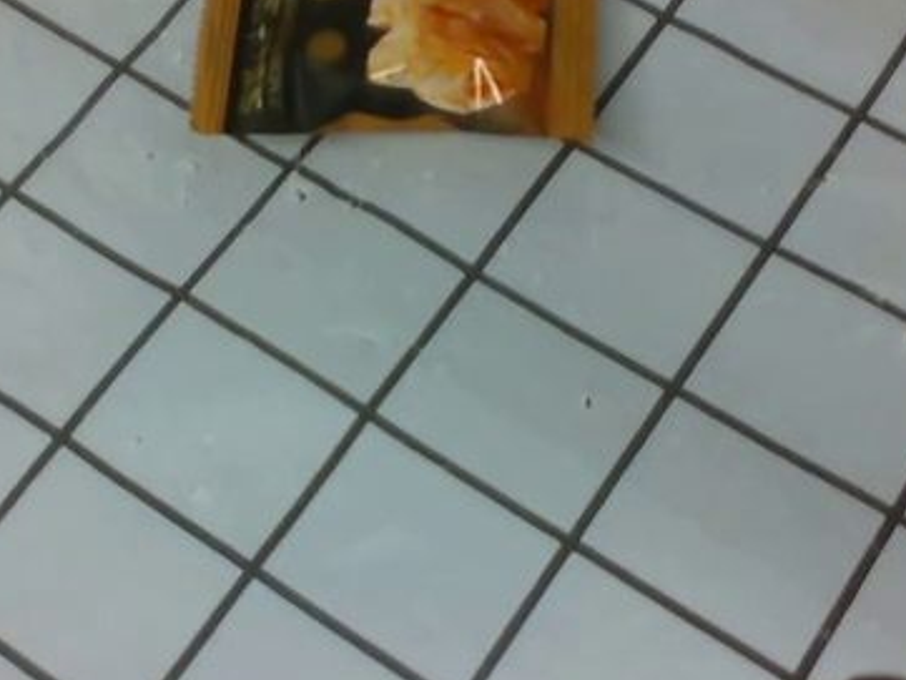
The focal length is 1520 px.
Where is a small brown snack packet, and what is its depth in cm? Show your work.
Location: (397, 36)
Edge pixels: (201, 31), (592, 39)
Size in the image = sqrt((592 - 201)^2 + (39 - 31)^2) = 391 px
Physical size ≈ 8.5 cm
Distance from the camera = focal length * physical size / size in the image = 1520 * 8.5 / 391 = 33.0 cm
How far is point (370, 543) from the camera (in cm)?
29.6
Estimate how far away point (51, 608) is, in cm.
29.3
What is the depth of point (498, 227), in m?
0.32
